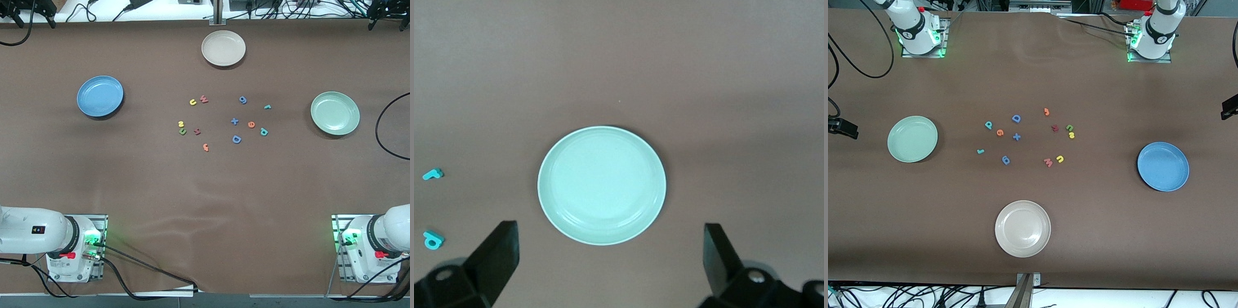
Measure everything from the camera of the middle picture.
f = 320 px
Q1. Tell me the width of the green plate located at (x=601, y=185) in the real world. No need to be exact.
A1. 8 inches

Q2. how far away is the green plate located at (x=601, y=185) from the camera in this shot
No need to be exact.
A2. 20 inches

